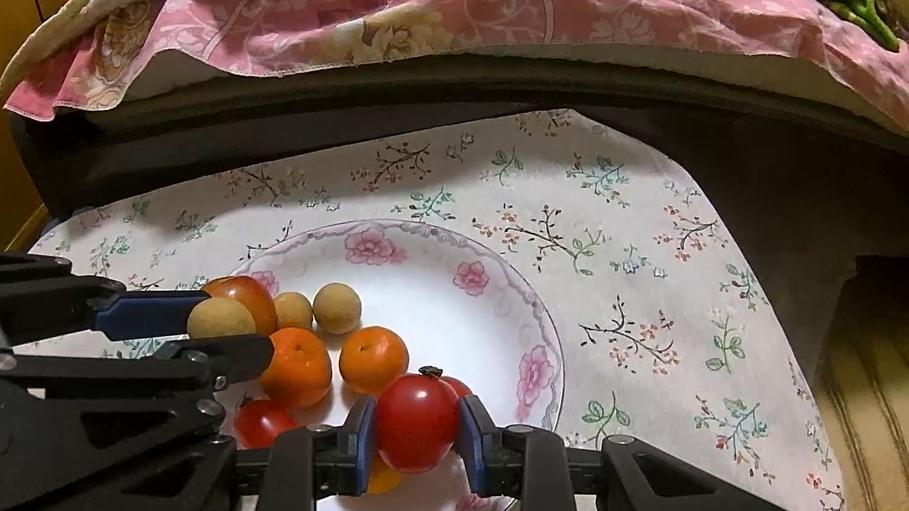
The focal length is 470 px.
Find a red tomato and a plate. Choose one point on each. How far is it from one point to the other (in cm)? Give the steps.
Red tomato: pixel (416, 418), depth ~ 13.3 cm
Plate: pixel (462, 308), depth ~ 23.7 cm
Difference across the image ~ 3.9 cm
Depth difference = 23.7 - 13.3 = 10.4 cm
Distance = sqrt(difference across the image**2 + depth difference**2) = sqrt(3.9**2 + 10.4**2) = 11.1 cm
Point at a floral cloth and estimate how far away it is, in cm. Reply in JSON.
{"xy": [677, 356], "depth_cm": 21.6}
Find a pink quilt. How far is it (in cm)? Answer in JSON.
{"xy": [284, 9], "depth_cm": 27.7}
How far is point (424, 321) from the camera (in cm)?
23.9
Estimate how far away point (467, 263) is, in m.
0.238
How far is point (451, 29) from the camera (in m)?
0.276
